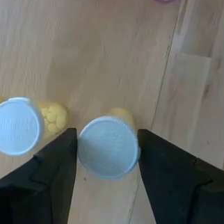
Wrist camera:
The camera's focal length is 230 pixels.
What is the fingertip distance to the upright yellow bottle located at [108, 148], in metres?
0.014 metres, roughly.

